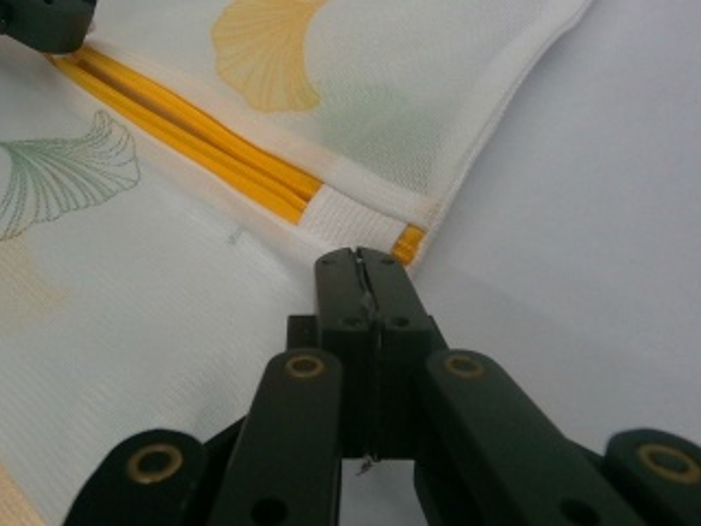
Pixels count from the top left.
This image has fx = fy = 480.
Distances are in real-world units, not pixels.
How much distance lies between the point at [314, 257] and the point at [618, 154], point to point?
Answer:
7.8 centimeters
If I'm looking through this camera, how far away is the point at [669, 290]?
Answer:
10.7 centimeters
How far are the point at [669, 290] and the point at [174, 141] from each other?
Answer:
13.0 centimeters
